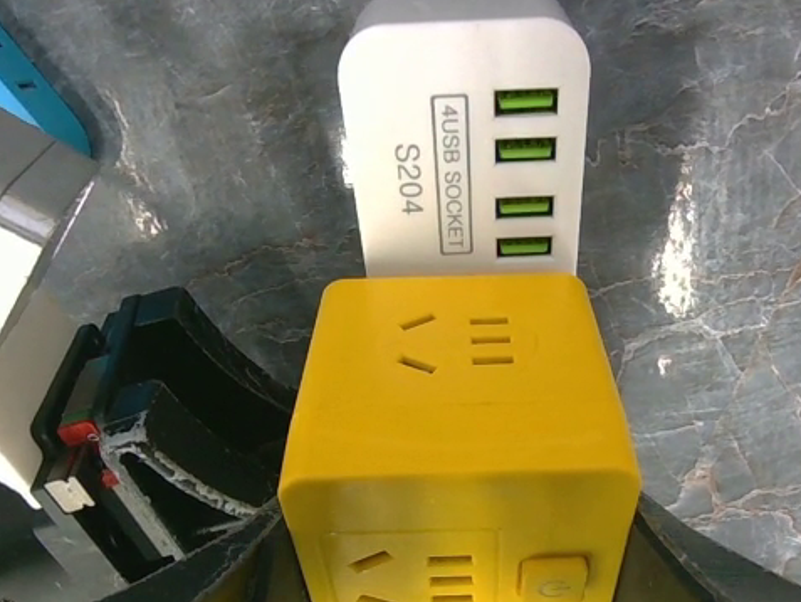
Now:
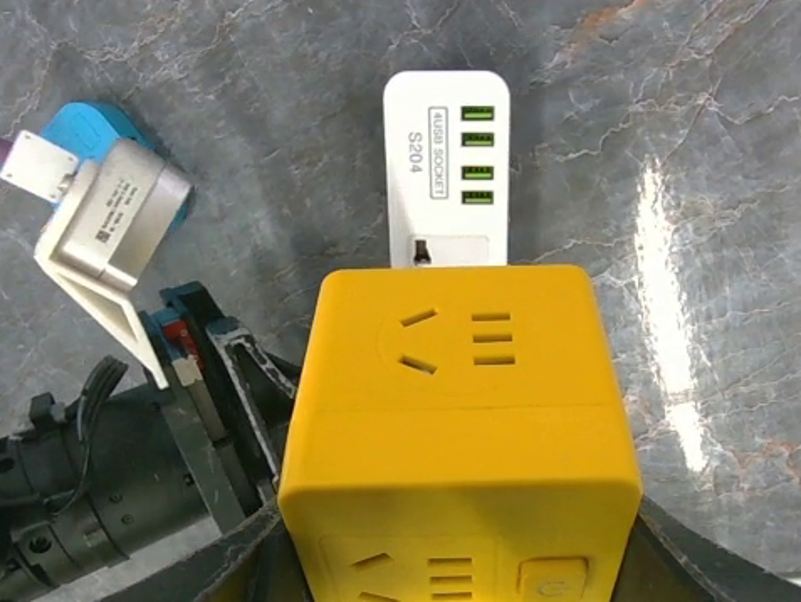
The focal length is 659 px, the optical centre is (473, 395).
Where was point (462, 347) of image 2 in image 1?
moved
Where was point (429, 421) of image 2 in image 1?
moved
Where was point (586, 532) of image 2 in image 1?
moved
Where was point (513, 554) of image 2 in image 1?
moved
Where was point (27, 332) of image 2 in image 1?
out of view
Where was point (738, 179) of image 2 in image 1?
out of view
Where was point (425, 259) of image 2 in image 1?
hidden
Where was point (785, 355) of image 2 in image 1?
out of view
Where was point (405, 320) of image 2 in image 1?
moved
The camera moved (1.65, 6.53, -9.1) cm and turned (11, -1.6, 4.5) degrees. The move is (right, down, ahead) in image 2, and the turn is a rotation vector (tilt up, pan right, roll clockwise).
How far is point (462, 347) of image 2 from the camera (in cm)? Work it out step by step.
In image 1: it moved, so can't triangulate
Estimated depth ≈ 12.9 cm
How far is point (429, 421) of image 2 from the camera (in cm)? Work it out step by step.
In image 1: it moved, so can't triangulate
Estimated depth ≈ 11.6 cm
